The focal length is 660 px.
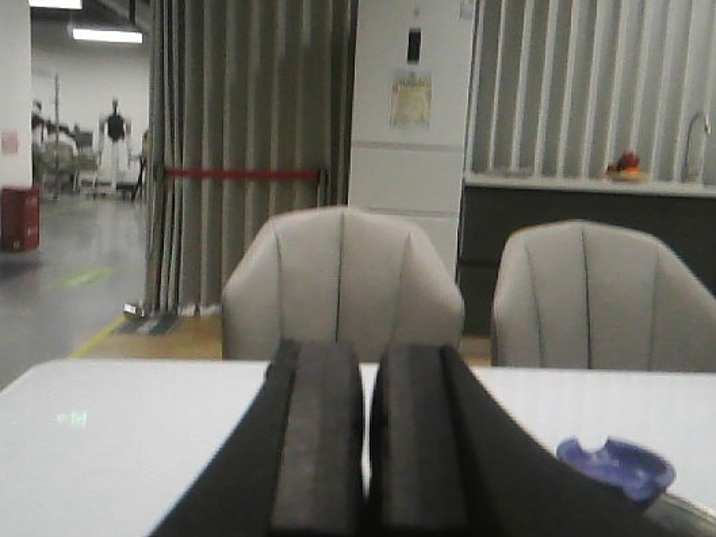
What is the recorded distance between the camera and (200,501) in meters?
0.077

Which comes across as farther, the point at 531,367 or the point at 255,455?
the point at 531,367

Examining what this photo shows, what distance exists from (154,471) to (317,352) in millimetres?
548

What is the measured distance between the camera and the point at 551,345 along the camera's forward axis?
1.340 m

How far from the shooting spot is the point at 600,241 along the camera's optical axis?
4.537 ft

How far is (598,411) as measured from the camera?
78.9cm

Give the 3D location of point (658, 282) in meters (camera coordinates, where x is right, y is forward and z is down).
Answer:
(0.604, 1.329, 0.027)

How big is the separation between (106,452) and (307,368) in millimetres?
593

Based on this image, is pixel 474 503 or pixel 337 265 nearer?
pixel 474 503

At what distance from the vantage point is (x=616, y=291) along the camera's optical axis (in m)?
1.353

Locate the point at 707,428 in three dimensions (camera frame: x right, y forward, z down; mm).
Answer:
(395, 758, 180)

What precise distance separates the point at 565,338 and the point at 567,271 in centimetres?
13.8

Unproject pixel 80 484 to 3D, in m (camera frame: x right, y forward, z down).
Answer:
(-0.231, 0.575, 0.180)

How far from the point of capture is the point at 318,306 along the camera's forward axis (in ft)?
4.429

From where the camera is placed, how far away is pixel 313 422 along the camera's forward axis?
0.093 metres

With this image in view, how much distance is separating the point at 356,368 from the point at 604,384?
85.3cm

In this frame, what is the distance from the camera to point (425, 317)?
1.293 m

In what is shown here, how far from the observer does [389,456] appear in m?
0.090

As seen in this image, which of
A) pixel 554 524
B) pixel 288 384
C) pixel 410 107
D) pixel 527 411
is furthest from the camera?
pixel 410 107

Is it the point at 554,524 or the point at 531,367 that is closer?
the point at 554,524

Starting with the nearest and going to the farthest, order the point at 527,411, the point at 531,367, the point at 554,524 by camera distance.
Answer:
the point at 554,524 < the point at 527,411 < the point at 531,367

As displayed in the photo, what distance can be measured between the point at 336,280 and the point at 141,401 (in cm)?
65.4

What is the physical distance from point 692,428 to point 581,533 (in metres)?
0.785
